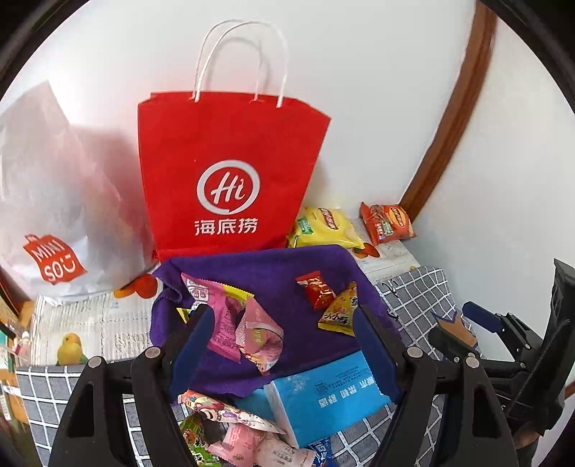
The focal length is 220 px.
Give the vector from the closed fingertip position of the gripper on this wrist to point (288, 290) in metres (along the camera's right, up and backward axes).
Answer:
(0.007, -0.033, -0.233)

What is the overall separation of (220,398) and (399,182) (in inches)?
26.19

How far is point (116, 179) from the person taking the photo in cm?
26.8

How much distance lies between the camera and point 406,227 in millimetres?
573

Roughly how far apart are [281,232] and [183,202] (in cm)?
16.7

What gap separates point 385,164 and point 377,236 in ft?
0.627

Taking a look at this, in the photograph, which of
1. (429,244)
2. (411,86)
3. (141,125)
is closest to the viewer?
(141,125)

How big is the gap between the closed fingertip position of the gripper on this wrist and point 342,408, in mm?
169

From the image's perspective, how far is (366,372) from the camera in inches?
9.00

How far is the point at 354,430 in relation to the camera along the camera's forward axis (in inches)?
8.48

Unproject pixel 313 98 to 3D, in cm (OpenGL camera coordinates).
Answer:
(5.1, 26.2, -31.5)

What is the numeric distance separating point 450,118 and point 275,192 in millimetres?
563

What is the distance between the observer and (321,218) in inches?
18.41

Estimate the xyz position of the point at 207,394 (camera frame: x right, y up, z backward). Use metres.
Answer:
(-0.084, -0.159, -0.195)

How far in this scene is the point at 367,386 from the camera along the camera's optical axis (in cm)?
21.6

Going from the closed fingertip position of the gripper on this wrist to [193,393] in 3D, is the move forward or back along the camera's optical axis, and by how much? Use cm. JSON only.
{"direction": "forward", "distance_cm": 4.9}

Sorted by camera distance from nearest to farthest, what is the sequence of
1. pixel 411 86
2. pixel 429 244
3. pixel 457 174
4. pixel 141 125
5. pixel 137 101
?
pixel 141 125, pixel 137 101, pixel 411 86, pixel 457 174, pixel 429 244

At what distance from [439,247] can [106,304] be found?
82.9 cm

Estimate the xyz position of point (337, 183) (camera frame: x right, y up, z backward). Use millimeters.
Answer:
(126, 155, -493)

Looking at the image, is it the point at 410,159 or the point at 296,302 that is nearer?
the point at 296,302

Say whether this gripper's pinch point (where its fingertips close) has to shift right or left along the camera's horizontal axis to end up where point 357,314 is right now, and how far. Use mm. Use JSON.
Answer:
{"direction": "right", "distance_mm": 38}

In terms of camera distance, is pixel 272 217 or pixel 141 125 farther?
pixel 272 217

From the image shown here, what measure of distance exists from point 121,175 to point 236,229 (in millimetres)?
219

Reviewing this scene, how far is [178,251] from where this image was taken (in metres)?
0.321

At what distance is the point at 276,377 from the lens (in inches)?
8.68

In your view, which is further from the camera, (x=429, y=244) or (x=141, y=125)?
(x=429, y=244)

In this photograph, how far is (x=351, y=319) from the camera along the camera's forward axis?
316mm
